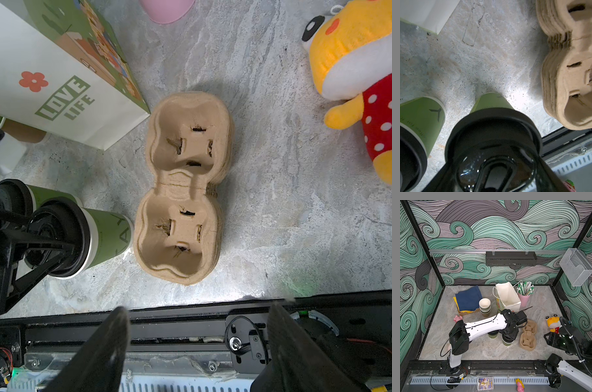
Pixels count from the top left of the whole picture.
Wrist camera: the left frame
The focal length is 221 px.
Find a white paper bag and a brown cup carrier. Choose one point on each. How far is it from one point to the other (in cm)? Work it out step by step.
White paper bag: pixel (10, 68), depth ≈ 21.8 cm
Brown cup carrier: pixel (182, 190), depth ≈ 26.2 cm
Difference in the image plane ≈ 20.2 cm
Depth difference = 26.2 − 21.8 = 4.4 cm
Total distance = √(difference in the image plane² + depth difference²) = √(20.2² + 4.4²) = 20.7 cm
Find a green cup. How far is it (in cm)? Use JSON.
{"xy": [109, 234], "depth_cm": 30.2}
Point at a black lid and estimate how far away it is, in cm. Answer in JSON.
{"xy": [76, 221], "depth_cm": 26.4}
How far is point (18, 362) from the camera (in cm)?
41.9
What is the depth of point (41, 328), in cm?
42.0
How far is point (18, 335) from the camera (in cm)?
42.3
